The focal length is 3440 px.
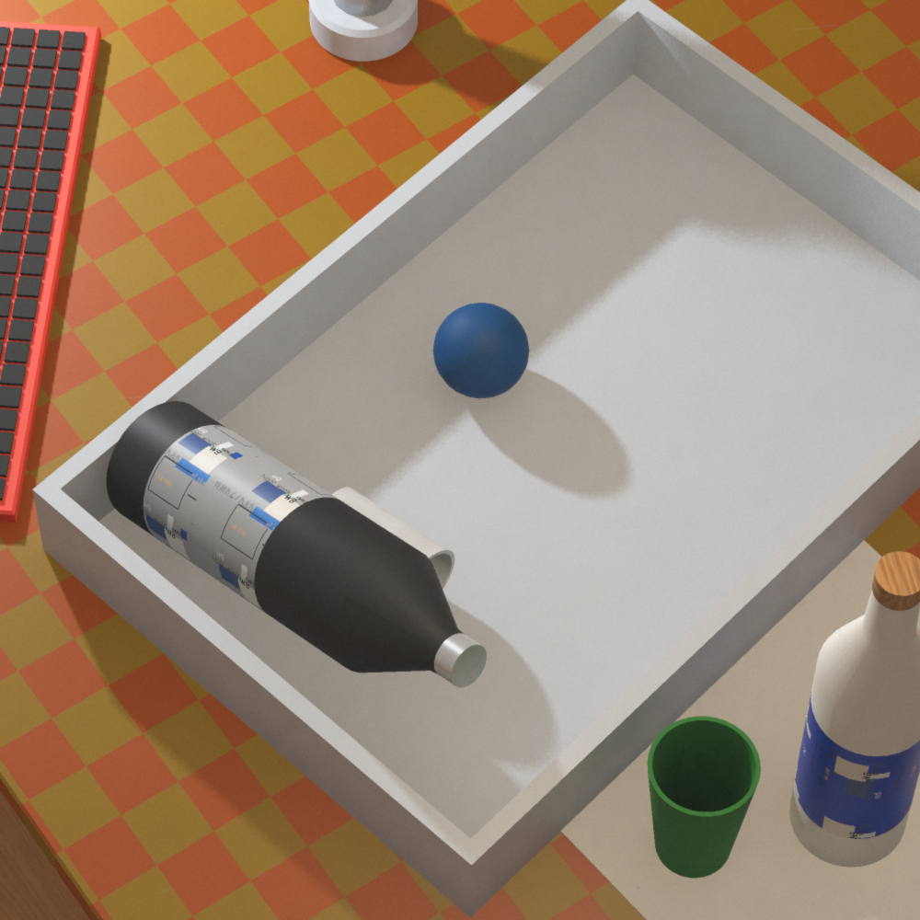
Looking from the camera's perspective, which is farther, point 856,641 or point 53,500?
point 53,500

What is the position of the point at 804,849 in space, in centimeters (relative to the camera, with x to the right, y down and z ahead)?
(22.2, 25.2, 221.8)

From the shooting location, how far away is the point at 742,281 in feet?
8.083

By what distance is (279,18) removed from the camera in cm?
259.9

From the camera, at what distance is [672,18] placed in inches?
98.57

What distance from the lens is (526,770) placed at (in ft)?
7.366

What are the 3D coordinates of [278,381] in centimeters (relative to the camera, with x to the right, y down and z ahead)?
(-12.8, -5.5, 241.3)

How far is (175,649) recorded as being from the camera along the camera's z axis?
2.273 m

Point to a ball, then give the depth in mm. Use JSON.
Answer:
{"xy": [481, 350], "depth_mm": 2355}

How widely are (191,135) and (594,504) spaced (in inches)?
17.11

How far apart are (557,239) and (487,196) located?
64mm

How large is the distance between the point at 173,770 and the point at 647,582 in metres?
0.345

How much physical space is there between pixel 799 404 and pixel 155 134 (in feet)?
1.710

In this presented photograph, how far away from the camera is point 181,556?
7.655 ft

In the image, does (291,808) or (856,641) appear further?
(291,808)

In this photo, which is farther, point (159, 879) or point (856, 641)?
point (159, 879)

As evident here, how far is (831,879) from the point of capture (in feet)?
7.238

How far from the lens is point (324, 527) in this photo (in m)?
2.184
